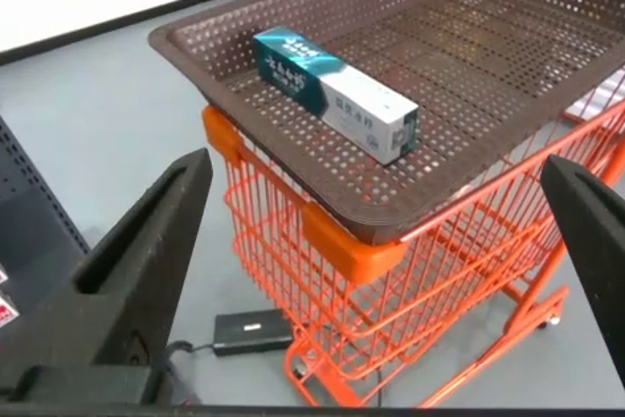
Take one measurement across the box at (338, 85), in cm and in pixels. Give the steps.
True span ≈ 6.3 cm
Endpoints: (317, 116), (352, 66)
Apparent span = sqrt((352 - 317)^2 + (116 - 66)^2) = 61 px
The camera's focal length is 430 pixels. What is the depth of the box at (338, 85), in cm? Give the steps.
Depth = focal length * true span / apparent span = 430 * 6.3 / 61 = 44.4 cm
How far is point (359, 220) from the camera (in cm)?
28.0
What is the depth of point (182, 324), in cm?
105.0
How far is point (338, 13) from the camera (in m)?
0.566
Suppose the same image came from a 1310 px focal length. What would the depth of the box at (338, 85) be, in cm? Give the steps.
Depth = focal length * true span / apparent span = 1310 * 6.3 / 61 = 135.3 cm
